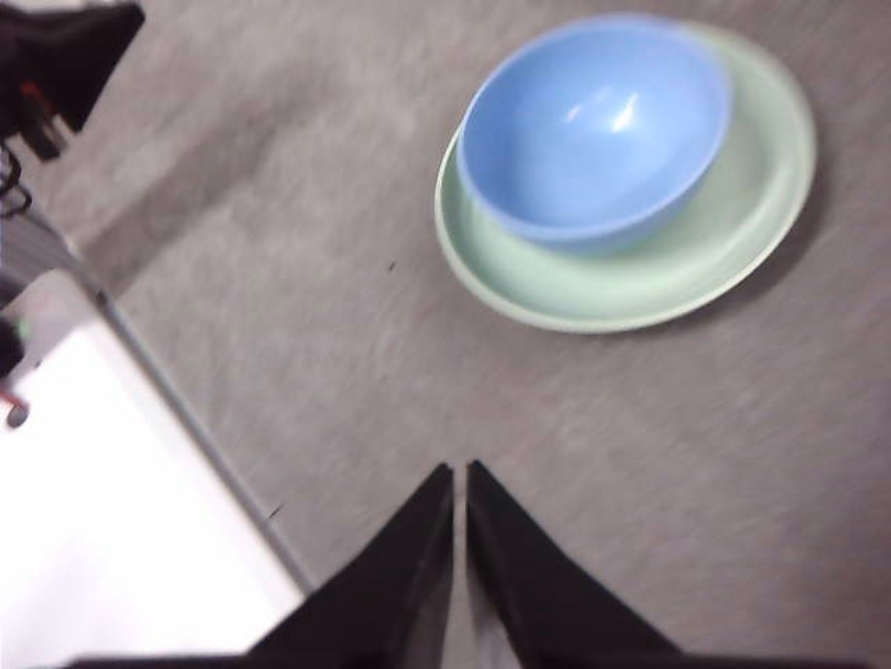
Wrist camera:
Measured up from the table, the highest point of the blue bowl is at 62 millimeters.
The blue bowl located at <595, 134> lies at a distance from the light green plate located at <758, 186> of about 97 millimeters.
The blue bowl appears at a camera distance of 377 millimeters.
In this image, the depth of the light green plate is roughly 330 millimeters.
